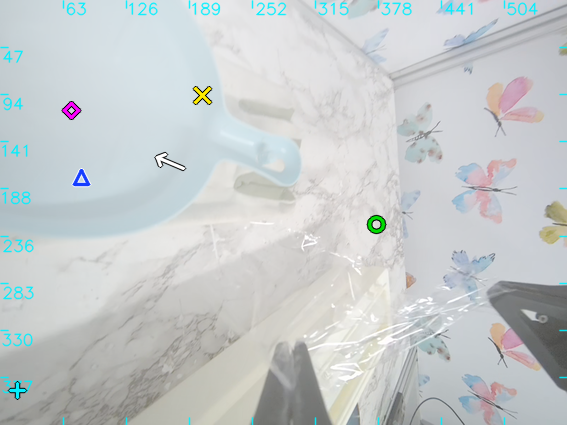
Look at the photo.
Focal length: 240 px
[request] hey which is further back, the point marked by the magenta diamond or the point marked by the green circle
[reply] My answer is the point marked by the green circle.
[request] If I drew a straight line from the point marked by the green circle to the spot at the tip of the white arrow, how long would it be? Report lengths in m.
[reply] Close to 0.462 metres.
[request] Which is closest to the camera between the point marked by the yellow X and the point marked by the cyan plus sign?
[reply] I'd say the point marked by the cyan plus sign.
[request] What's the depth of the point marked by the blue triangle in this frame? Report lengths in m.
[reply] 0.131 metres.
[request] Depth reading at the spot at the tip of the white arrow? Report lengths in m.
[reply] I'd estimate 0.160 metres.
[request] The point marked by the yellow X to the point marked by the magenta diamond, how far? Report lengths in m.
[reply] Around 0.074 metres.
